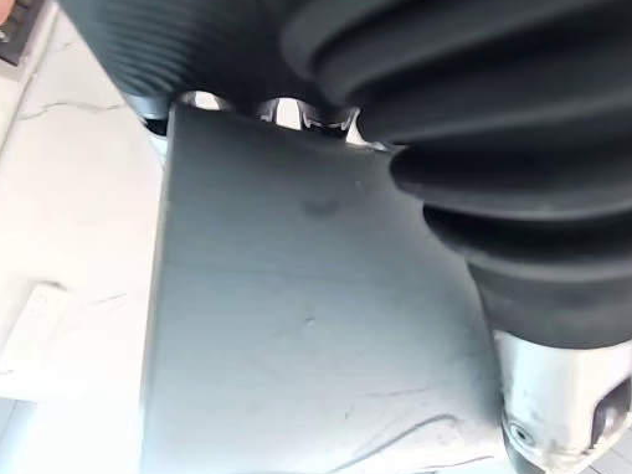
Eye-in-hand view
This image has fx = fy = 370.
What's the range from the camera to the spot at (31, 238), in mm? 829 millimetres.
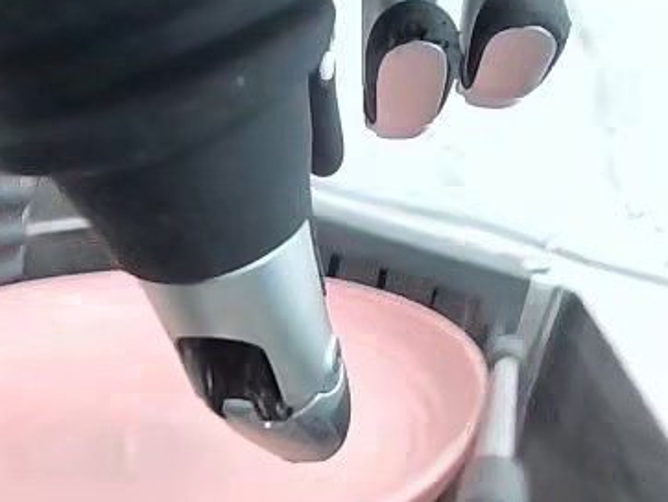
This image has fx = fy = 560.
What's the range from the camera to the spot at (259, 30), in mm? 50 millimetres.
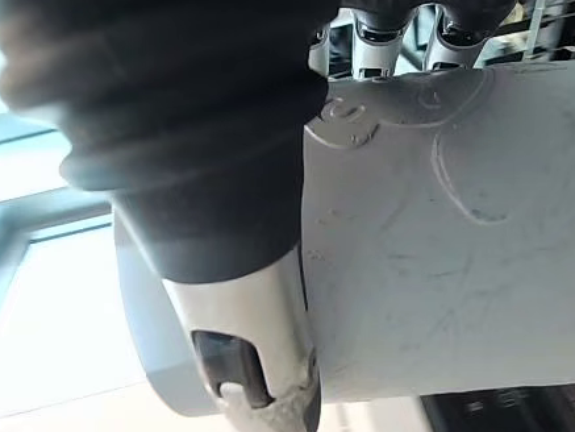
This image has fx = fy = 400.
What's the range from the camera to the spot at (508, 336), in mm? 83 millimetres.
